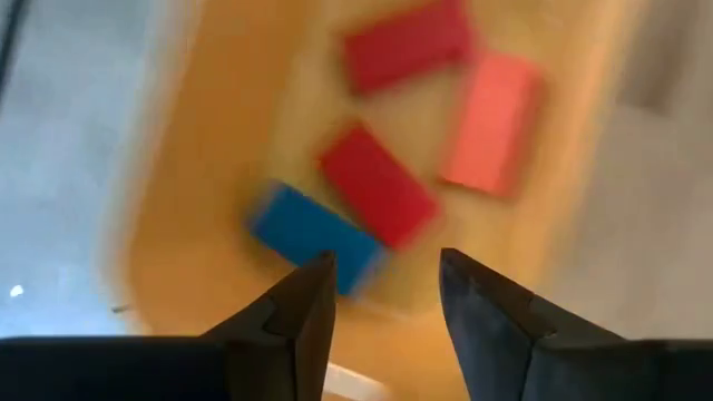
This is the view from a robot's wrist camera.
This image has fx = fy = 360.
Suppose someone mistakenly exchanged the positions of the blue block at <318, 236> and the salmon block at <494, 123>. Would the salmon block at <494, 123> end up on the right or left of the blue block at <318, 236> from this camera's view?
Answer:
left
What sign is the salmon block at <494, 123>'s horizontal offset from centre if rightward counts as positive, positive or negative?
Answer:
positive
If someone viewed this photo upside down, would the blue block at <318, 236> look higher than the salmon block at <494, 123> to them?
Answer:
yes
